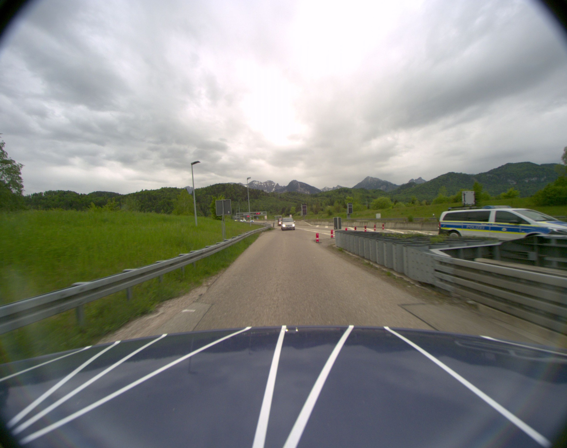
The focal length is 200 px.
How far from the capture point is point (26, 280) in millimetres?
4421

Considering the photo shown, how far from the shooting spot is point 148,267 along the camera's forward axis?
20.2 feet

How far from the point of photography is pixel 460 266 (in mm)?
4673

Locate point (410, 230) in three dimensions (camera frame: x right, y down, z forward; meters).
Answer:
(14.10, 0.46, 22.37)

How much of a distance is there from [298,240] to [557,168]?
44048 millimetres

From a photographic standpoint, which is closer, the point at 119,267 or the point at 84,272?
the point at 84,272

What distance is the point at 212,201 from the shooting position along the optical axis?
4459 cm

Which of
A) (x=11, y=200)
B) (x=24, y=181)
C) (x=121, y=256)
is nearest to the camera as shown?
(x=121, y=256)

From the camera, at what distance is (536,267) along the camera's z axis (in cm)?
435

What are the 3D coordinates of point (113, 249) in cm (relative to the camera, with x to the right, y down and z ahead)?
(-566, 78, 657)

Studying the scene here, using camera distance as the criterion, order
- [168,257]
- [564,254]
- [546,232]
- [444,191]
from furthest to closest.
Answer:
[444,191]
[546,232]
[168,257]
[564,254]

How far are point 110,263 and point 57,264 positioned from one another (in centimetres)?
108

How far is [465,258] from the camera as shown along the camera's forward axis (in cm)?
482

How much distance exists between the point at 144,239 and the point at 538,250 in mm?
12672

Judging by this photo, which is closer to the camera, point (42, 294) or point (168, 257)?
point (42, 294)

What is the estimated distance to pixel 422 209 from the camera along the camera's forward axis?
165ft

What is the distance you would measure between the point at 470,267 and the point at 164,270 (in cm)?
732

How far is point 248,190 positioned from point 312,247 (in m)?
31.5

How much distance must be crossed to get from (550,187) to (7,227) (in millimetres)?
53970

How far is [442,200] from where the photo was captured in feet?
181

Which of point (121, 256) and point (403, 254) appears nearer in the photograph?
point (403, 254)

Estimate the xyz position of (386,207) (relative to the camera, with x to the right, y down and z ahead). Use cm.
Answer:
(3726, -677, 7293)

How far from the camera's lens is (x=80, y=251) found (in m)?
5.85
